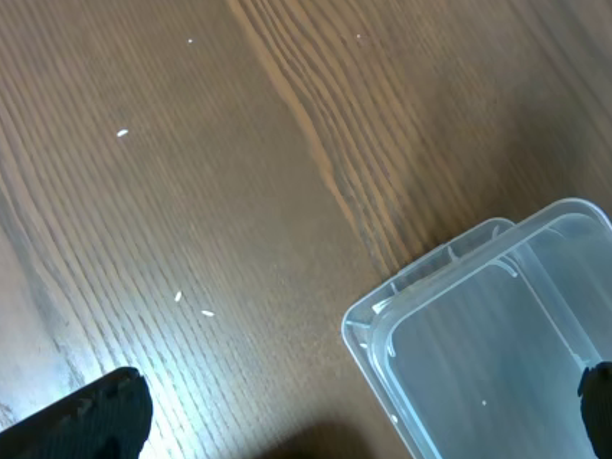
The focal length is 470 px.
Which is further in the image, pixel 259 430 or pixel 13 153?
pixel 13 153

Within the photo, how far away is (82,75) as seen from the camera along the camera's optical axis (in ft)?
1.069

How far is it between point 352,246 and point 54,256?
186mm

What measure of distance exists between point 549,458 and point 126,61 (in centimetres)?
38.8

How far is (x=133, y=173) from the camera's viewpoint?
0.317 metres

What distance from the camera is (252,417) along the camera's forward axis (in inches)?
11.70

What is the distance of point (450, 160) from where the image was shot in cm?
32.3

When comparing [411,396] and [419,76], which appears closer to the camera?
[411,396]

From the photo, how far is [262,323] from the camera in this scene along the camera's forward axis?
0.305m

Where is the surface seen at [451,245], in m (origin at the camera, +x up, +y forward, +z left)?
(-0.011, 0.314, -0.100)

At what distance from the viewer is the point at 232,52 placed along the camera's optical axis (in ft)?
1.084

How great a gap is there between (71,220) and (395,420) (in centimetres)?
24.2

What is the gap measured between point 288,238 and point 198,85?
0.121 m

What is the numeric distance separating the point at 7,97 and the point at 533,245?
0.360 m

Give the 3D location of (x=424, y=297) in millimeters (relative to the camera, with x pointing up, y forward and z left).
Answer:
(-45, 302, -78)

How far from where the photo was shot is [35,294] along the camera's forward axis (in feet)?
1.003

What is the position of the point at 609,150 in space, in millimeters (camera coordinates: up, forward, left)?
(60, 328, -230)

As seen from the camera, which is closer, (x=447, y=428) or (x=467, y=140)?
(x=447, y=428)

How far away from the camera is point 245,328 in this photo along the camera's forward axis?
11.99 inches

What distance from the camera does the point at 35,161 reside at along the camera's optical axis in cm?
31.7

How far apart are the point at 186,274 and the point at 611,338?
291 millimetres
